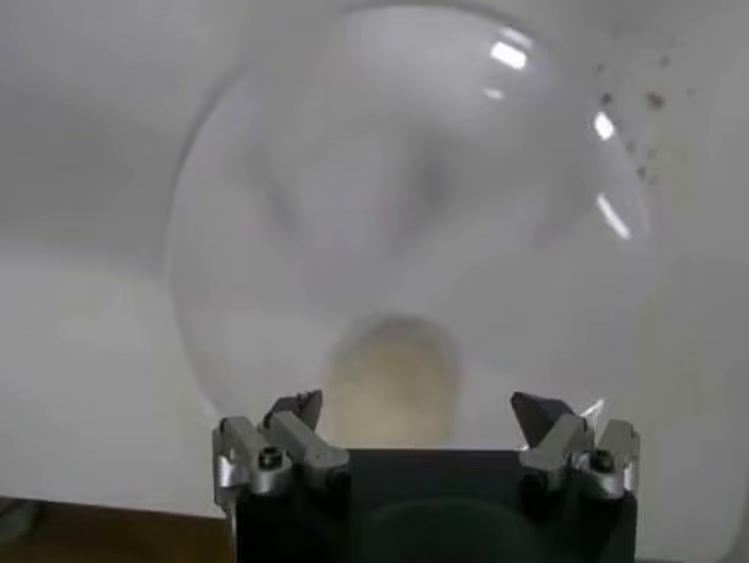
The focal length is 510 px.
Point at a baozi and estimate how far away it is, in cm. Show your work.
Location: (393, 367)
Endpoints: (324, 382), (459, 382)
Size in the image = 459 - 324 = 135 px
Physical size ≈ 9.2 cm
Distance from the camera = focal length · physical size / size in the image = 510 · 9.2 / 135 = 34.8 cm
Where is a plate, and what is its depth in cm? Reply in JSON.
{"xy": [405, 199], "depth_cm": 33.4}
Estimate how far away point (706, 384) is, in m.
0.393
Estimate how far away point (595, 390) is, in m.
0.369
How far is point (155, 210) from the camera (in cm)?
31.1
